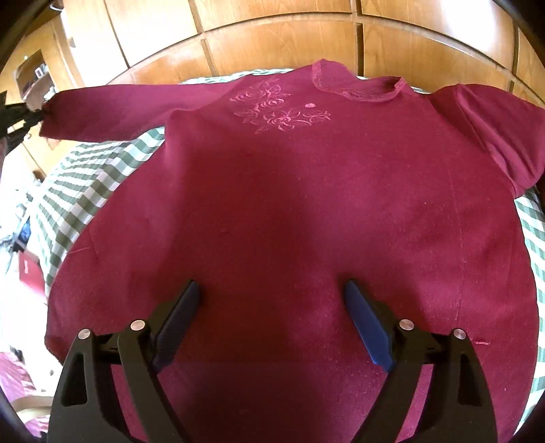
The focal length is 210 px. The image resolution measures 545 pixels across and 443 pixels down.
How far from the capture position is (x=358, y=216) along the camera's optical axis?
0.350 ft

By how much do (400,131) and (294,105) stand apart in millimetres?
112

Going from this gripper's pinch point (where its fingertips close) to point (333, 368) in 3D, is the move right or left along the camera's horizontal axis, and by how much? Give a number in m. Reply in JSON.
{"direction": "right", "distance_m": 0.025}

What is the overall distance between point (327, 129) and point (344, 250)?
11.3 centimetres

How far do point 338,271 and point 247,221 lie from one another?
2.31 inches

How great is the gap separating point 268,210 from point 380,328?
8.7 cm

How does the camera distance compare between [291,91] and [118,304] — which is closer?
[118,304]

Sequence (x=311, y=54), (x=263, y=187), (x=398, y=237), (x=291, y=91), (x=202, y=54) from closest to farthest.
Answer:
1. (x=398, y=237)
2. (x=263, y=187)
3. (x=291, y=91)
4. (x=311, y=54)
5. (x=202, y=54)

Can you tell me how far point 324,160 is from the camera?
13.7cm

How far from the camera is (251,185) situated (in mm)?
138

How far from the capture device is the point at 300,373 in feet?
0.23

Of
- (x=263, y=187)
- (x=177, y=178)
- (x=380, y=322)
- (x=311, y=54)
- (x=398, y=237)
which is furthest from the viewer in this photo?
(x=311, y=54)

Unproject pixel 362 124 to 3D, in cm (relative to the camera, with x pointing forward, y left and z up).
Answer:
(15.7, -8.2, 9.0)

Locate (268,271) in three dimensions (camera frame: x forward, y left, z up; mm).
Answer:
(101, 1, -22)

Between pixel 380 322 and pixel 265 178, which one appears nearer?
pixel 380 322

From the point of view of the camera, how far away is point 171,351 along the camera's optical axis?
0.07m

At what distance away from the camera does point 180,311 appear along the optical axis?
0.08 meters

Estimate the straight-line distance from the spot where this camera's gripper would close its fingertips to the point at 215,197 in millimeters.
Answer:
69

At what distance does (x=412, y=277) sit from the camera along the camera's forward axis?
0.08 metres

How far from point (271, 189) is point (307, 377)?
10.8 cm

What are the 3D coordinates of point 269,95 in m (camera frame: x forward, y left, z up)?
(0.219, 0.002, 0.160)

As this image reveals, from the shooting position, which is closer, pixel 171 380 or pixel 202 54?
pixel 171 380

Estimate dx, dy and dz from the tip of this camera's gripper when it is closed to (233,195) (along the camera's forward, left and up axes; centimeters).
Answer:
(0.7, 2.6, 5.7)

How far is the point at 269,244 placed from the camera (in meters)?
0.11

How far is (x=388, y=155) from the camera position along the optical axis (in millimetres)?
130

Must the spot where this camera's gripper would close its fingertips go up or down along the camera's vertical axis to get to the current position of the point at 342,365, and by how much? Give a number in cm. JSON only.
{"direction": "down", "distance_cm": 2.1}

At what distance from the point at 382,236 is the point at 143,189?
192mm
